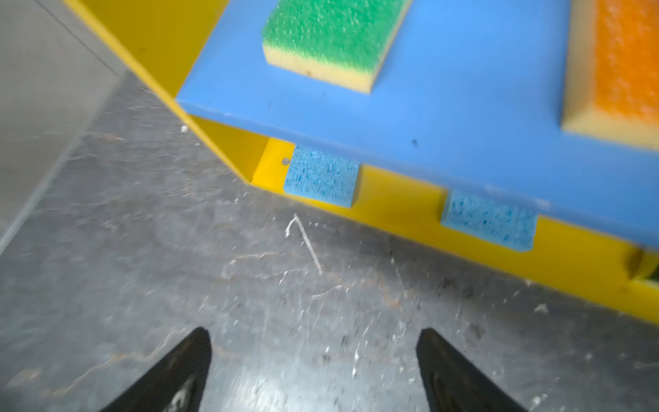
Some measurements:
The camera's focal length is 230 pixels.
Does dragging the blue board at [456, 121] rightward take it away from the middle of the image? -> yes
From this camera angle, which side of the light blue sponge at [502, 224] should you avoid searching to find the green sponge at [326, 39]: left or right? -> right
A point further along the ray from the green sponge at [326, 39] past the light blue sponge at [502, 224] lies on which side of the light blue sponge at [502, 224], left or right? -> right
